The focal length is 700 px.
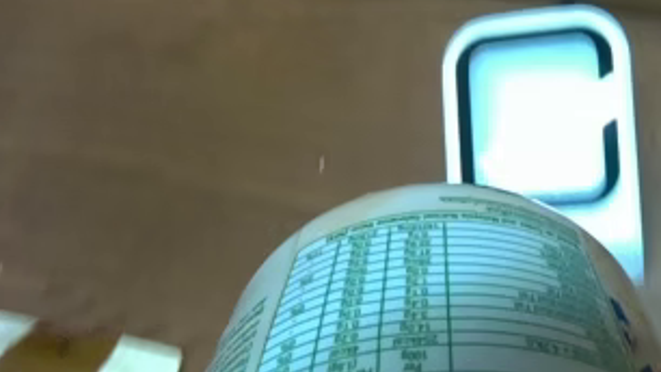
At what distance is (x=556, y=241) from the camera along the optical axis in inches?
3.63

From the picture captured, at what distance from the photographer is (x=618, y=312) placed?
0.083 meters

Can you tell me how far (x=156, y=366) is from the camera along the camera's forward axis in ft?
1.413

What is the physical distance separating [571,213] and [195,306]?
24.4 centimetres

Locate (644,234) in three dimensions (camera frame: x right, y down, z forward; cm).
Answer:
(16.4, 2.5, 34.3)

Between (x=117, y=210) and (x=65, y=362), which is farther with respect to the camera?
(x=117, y=210)

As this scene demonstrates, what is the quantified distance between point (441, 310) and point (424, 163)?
342mm

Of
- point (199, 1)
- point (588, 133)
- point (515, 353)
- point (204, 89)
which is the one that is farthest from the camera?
point (199, 1)

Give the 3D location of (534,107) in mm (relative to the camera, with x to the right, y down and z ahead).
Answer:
(94, -36, 310)

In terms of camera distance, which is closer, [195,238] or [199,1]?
[195,238]

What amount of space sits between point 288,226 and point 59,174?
192 millimetres

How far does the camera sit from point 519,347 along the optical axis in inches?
2.78

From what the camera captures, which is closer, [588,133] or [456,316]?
[456,316]

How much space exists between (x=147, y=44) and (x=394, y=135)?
222 millimetres

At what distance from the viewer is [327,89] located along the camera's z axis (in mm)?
467

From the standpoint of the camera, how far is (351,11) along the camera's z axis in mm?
485

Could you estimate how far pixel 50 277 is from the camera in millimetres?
502

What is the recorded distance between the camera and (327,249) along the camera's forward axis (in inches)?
3.82

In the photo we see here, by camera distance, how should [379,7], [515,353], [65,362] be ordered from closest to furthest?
[515,353] → [65,362] → [379,7]

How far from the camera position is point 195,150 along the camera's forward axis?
493 millimetres

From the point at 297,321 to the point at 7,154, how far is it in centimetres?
53.5

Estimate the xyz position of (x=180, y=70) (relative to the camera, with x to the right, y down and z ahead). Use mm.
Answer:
(-103, -82, 528)

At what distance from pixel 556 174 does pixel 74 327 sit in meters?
0.326
